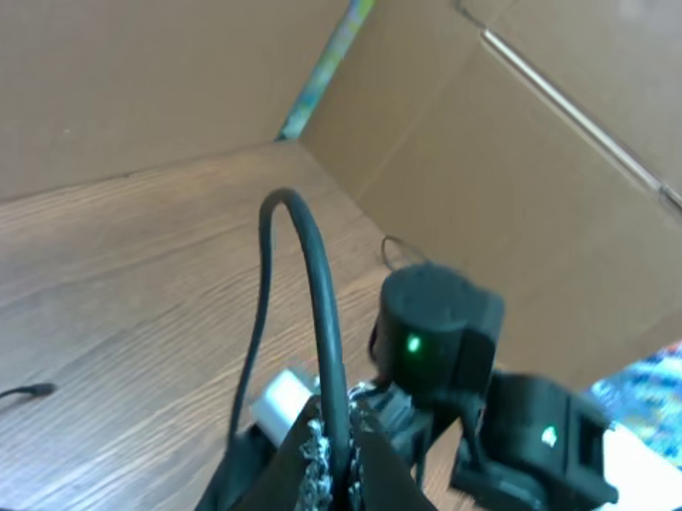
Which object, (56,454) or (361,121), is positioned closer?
(56,454)

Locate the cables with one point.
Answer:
[318,290]

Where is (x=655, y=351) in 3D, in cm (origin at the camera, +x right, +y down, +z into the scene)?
(55.4, 16.9, 80.2)

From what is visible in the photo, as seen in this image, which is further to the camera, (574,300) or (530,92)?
(574,300)

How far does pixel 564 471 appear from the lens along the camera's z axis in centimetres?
25.2

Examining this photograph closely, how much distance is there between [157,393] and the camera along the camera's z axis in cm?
59.3

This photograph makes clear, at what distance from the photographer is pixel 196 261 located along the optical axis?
2.461 ft

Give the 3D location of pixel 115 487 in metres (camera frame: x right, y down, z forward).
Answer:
(-0.250, 0.258, 0.508)

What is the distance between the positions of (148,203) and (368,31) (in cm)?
54.1

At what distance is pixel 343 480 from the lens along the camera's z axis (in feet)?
0.256

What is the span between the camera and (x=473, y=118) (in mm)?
852

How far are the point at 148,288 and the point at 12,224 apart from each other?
0.199 metres

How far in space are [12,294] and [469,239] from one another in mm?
769

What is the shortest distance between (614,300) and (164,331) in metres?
0.753

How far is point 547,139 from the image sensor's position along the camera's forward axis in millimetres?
791

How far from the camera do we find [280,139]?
3.544ft

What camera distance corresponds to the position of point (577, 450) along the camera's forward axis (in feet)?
0.875

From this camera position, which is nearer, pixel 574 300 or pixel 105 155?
pixel 105 155
